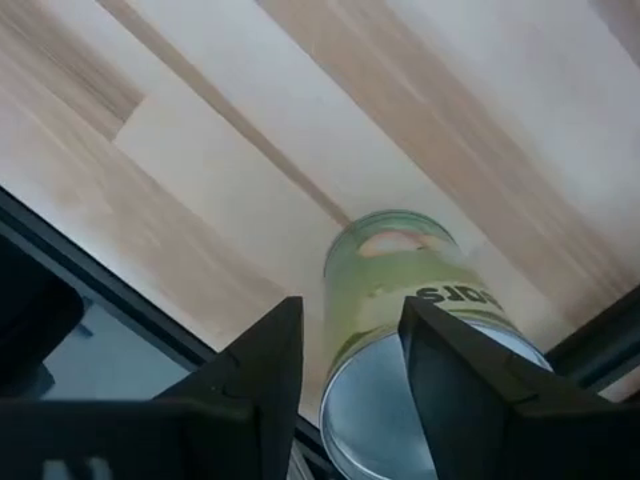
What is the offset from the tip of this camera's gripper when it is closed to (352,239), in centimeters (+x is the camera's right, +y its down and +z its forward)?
(0.5, -2.0, 8.0)

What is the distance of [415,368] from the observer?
0.330 ft

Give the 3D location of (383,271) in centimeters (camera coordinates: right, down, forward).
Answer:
(2.1, 1.0, 14.3)

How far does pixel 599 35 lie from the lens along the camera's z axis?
17.2 cm

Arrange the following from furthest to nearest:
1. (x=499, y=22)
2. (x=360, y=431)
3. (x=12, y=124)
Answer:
(x=12, y=124) → (x=499, y=22) → (x=360, y=431)

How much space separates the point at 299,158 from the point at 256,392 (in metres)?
0.15

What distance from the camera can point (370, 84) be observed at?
182 millimetres

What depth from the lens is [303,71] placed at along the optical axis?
0.18 m

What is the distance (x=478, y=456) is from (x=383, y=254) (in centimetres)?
9.0

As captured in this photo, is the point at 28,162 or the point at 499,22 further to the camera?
the point at 28,162

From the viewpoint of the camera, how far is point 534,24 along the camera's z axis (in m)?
0.17

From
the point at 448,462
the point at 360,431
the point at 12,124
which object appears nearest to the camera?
the point at 448,462

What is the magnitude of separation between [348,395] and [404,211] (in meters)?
0.11

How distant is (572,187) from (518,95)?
50 mm

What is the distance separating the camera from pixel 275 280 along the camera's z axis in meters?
0.22

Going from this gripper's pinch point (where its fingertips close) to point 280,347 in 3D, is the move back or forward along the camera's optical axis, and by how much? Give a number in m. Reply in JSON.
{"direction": "back", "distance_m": 0.034}

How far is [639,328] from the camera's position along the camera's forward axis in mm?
202

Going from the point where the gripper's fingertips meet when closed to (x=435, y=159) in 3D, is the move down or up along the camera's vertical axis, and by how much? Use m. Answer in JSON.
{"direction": "up", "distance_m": 0.055}

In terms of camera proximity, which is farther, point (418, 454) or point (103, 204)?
point (103, 204)

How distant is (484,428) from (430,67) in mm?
150

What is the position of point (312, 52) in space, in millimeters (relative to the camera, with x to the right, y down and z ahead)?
(-3, -77, 178)

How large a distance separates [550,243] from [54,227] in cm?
23.9

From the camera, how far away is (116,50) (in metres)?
0.18

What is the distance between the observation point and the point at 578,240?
204mm

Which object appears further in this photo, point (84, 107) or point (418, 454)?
point (84, 107)

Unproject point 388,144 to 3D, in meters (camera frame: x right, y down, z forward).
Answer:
(0.030, -0.042, 0.191)

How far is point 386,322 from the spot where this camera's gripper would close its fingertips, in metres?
0.01
